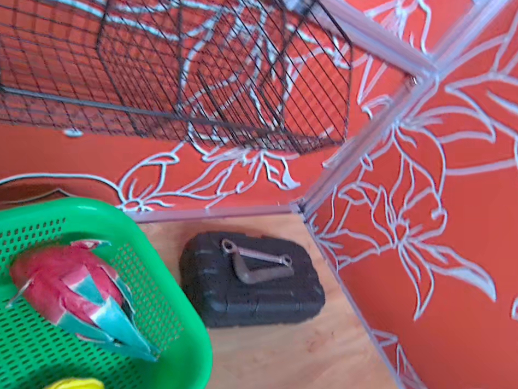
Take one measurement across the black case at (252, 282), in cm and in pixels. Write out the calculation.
Physical size ≈ 13.9 cm
Edge pixels: (250, 236), (254, 325)
Apparent size = √((254 - 250)² + (325 - 236)²) = 89 px
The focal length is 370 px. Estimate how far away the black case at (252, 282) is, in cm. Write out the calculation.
Distance = focal length × physical size / apparent size = 370 × 13.9 / 89 = 57.8 cm
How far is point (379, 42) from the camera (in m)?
0.562
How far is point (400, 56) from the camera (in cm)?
61.7
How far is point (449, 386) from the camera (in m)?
0.764
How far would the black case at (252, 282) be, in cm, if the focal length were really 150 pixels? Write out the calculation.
Distance = focal length × physical size / apparent size = 150 × 13.9 / 89 = 23.4 cm
